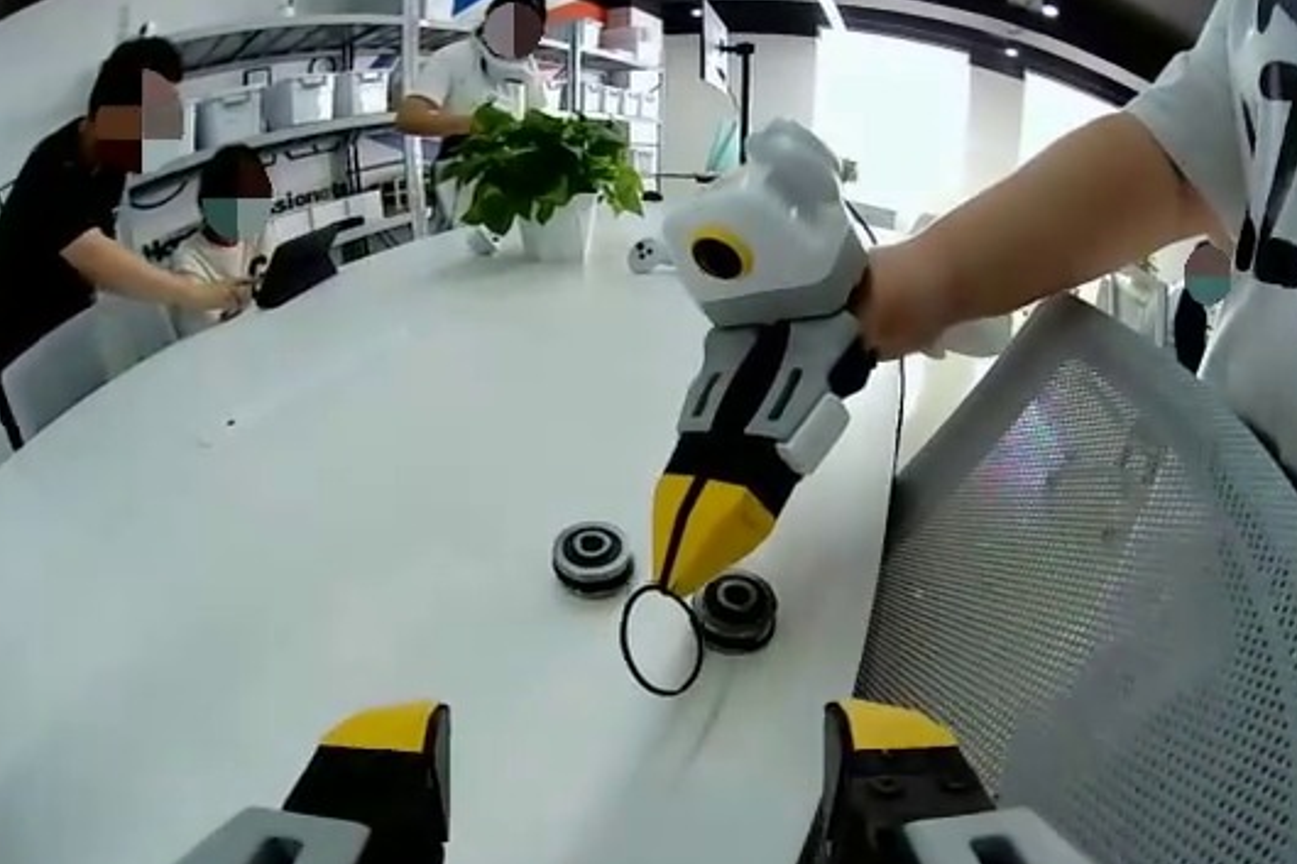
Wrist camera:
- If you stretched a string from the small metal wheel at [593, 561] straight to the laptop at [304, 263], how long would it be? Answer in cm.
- 98.6 cm or so.
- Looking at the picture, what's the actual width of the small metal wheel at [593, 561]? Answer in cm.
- I'd estimate 4.0 cm.
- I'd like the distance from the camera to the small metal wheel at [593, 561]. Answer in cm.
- Close to 26.0 cm.
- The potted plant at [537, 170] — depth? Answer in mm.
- Close to 727 mm.
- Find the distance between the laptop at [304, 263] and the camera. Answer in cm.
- I'd estimate 80.1 cm.
